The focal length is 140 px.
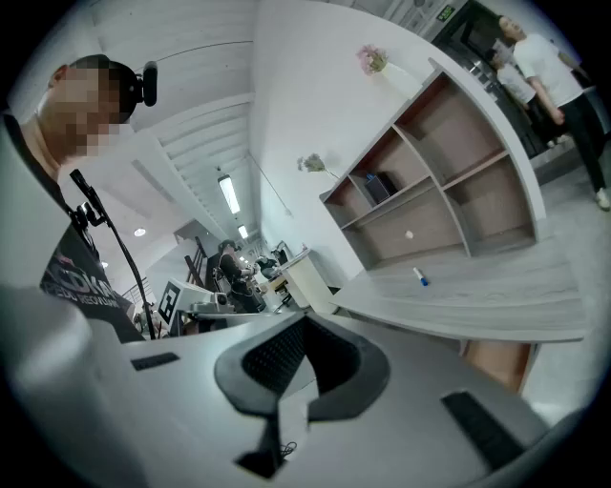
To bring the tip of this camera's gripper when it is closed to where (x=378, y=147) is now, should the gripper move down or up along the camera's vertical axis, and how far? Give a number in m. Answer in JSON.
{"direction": "up", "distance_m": 0.340}

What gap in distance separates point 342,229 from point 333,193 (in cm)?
17.2

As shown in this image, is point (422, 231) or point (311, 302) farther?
point (311, 302)

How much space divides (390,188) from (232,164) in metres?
1.757

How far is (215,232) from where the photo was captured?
2.502 meters

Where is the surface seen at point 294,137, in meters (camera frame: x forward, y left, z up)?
(0.756, 0.081, 0.632)

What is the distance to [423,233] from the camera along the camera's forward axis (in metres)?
0.429

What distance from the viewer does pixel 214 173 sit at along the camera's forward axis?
1.435 meters

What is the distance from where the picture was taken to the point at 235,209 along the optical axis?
1.983 meters

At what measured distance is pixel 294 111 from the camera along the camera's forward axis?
619 millimetres

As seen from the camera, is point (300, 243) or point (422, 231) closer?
point (422, 231)

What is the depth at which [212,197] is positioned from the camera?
1772mm

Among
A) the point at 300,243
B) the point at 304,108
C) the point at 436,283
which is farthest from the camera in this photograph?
the point at 300,243

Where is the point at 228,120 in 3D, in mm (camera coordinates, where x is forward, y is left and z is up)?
(958, 703, 1086)

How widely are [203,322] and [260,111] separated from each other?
1346mm

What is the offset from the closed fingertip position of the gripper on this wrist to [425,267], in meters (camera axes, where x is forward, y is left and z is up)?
(0.269, -0.371, -0.023)

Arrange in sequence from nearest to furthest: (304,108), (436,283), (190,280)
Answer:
(436,283) → (304,108) → (190,280)

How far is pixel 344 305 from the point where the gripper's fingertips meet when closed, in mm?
468

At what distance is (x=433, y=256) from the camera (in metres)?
0.384

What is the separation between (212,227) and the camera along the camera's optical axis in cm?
230.0

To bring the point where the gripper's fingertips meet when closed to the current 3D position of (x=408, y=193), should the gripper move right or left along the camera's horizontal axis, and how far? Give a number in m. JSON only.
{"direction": "right", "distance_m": 0.324}

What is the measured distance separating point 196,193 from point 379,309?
6.916 ft

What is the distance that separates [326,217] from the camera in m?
0.948

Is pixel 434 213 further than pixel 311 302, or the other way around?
pixel 311 302

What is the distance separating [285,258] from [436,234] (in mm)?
2039

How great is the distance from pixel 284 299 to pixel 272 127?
2.240 m

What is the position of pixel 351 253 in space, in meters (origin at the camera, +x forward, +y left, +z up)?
(0.925, -0.286, -0.067)
